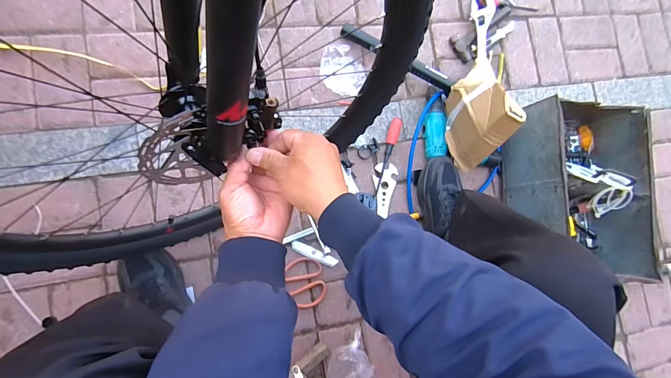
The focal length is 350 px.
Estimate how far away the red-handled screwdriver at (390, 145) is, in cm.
84.2
